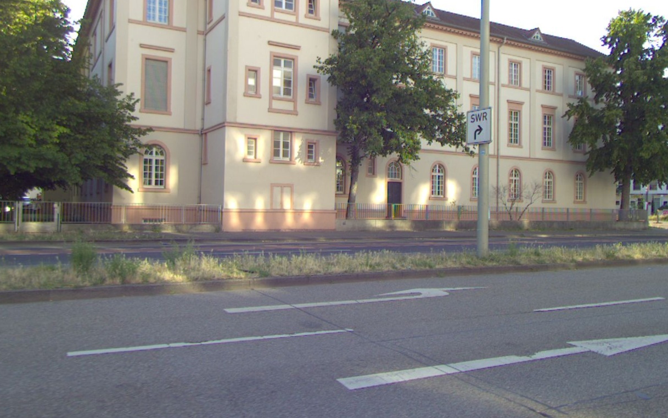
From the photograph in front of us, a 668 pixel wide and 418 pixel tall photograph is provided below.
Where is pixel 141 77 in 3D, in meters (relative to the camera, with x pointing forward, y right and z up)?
(25.94, -9.50, 6.20)

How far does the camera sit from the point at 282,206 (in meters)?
25.7

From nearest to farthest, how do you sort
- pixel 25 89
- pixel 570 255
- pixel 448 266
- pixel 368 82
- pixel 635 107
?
pixel 448 266, pixel 570 255, pixel 25 89, pixel 368 82, pixel 635 107

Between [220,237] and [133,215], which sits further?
[133,215]

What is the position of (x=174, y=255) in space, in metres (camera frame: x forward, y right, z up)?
(9.22, -2.76, -0.77)

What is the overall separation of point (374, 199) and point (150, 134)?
1407 cm

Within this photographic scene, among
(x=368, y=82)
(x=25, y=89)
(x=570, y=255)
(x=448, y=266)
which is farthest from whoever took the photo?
(x=368, y=82)

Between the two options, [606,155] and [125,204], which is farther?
[606,155]

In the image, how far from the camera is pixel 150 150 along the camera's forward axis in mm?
26390

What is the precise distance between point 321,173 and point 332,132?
2.11 meters

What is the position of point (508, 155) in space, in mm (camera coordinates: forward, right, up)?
(39476, 12481, 3718)

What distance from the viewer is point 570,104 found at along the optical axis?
3964cm

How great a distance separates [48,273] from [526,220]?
31.1 metres

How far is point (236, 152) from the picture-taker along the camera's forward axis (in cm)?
2456

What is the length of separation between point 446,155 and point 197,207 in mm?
17434

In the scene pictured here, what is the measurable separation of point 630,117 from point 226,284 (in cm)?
3926

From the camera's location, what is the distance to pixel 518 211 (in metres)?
40.0

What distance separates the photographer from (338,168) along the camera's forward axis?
32.3m

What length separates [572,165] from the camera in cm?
4299

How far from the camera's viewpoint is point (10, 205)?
24747mm

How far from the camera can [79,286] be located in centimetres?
739

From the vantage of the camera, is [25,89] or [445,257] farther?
[25,89]

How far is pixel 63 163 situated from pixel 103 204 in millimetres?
7191
